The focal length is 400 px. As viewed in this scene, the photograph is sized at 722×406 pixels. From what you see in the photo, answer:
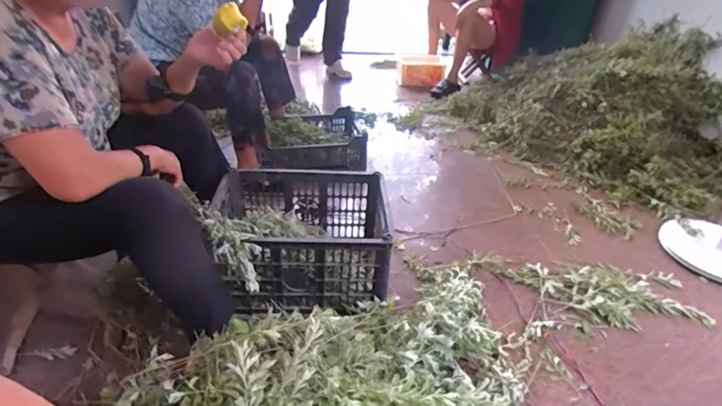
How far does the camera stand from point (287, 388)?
75.1cm

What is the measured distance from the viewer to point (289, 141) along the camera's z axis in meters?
1.766

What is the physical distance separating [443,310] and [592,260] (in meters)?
0.706

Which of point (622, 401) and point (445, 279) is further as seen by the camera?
point (445, 279)

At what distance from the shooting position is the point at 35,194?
0.715 metres

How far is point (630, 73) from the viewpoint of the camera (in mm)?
2075

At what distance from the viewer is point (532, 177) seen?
190.2cm

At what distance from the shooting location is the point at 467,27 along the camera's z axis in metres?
2.672

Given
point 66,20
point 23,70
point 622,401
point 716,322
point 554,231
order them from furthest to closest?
point 554,231
point 716,322
point 622,401
point 66,20
point 23,70

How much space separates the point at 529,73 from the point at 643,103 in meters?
0.683

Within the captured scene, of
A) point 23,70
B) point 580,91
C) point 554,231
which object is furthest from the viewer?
point 580,91

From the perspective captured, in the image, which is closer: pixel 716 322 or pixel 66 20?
pixel 66 20

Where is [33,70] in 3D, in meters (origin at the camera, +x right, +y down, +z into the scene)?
(-0.501, -0.203, 0.618)

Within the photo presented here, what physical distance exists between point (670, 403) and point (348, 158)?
137.7 centimetres

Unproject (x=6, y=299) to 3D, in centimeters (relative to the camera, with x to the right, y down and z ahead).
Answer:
(-91.2, 24.7, 104.1)

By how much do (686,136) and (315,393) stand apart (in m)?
2.300

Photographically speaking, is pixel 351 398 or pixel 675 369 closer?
pixel 351 398

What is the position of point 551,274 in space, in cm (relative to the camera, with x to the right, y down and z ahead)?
(62.8, 23.5, 133.1)

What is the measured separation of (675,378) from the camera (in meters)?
1.065

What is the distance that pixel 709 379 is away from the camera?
3.519 feet

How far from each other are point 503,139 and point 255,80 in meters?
1.365

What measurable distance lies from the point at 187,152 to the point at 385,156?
1254mm

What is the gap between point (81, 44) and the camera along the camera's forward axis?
0.792 meters
